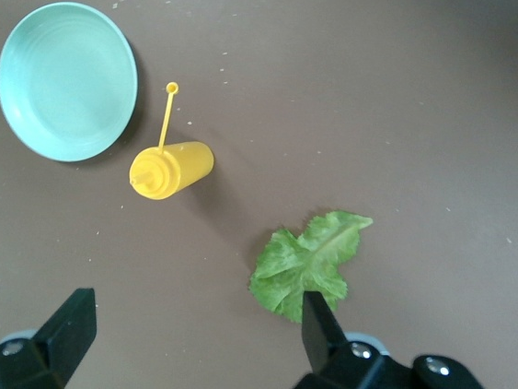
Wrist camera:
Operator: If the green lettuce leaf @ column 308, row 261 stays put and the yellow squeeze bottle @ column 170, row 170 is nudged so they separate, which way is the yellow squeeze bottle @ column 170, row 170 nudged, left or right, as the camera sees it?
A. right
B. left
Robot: B
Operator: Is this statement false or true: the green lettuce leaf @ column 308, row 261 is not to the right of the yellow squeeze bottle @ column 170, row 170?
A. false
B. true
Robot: A
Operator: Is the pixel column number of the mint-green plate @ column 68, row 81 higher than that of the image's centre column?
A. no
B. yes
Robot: A
